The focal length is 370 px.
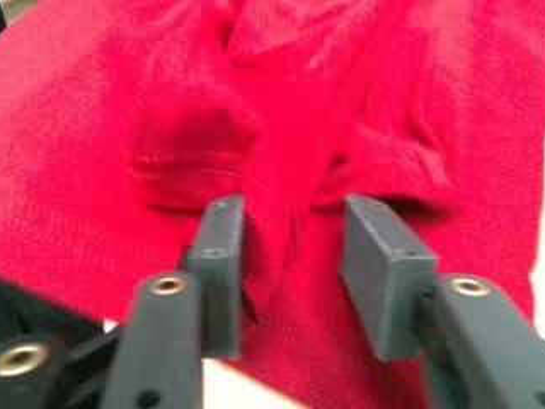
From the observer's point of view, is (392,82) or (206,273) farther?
(392,82)

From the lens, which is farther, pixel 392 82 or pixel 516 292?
pixel 392 82

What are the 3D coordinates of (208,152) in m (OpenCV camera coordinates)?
(-0.020, -0.016, 0.116)

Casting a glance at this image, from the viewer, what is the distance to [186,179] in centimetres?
11.5

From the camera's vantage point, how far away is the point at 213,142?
11.5 cm

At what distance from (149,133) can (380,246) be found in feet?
0.240

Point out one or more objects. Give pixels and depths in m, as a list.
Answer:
- cloth [285, 247]: 0.100 m

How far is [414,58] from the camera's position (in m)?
0.137

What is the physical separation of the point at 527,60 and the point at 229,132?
10.6 cm

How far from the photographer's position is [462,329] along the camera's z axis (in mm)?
58

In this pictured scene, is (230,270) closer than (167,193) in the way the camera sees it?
Yes

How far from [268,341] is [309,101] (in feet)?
0.256

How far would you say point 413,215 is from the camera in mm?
108

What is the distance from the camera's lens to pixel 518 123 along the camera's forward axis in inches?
4.67

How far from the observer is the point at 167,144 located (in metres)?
0.109

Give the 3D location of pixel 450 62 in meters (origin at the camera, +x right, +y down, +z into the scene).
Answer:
(0.062, -0.050, 0.130)

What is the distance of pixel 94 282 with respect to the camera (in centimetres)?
9.5

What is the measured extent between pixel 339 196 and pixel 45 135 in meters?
0.095
